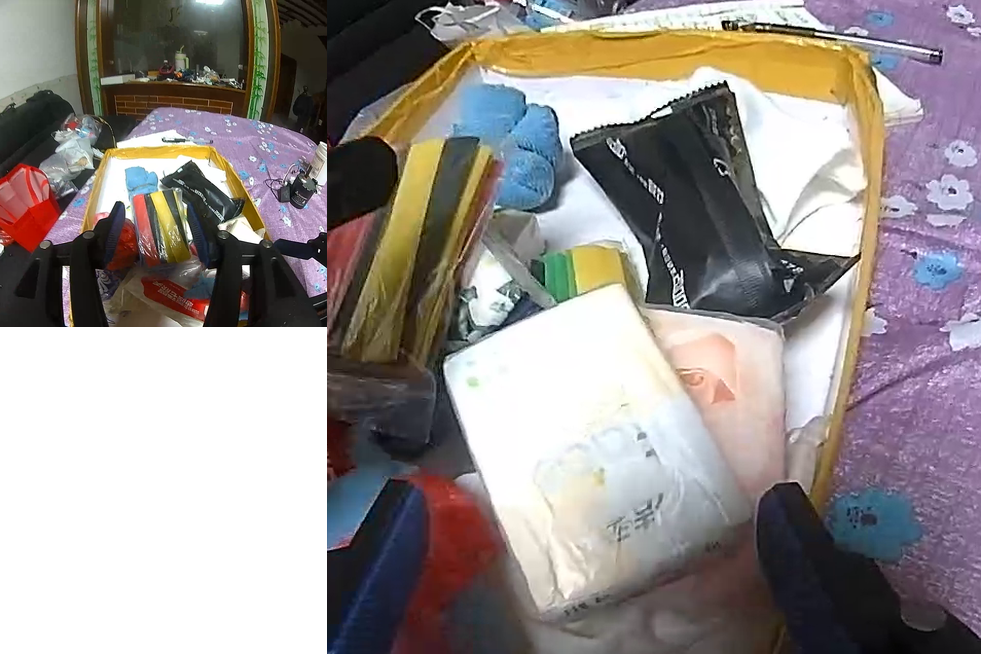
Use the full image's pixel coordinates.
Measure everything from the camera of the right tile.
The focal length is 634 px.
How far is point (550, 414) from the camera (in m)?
0.13
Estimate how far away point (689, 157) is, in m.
0.21
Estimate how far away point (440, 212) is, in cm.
18.6
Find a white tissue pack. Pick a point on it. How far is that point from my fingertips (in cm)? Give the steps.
Where the fingertips would meet: pixel (591, 500), depth ≈ 12.9 cm
White tissue pack: pixel (603, 443), depth ≈ 12.8 cm
Ahead = object depth - fingertip depth = 12.8 - 12.9 = -0.1 cm
Right of the fingertips ≈ 0.3 cm
Down from the fingertips ≈ -1.2 cm
Total distance = √(ahead² + right² + down²) = √((-0.1)² + 0.3² + (-1.2)²) = 1.2 cm
